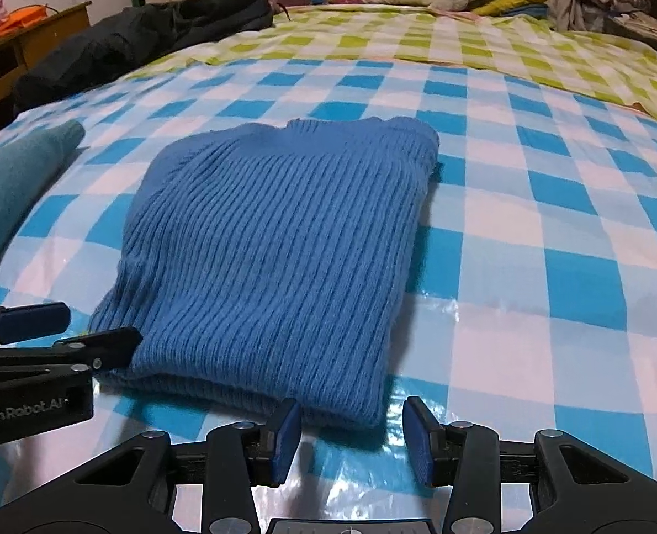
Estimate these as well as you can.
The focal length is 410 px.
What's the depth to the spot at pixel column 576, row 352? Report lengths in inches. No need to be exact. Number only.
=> 8
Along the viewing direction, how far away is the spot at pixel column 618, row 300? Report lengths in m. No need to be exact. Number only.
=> 0.21
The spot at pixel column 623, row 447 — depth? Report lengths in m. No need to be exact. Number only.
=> 0.15
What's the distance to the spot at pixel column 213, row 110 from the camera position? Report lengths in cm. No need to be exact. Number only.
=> 46
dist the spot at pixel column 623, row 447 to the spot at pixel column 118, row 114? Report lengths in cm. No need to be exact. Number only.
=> 65
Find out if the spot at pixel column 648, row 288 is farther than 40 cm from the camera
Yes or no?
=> no
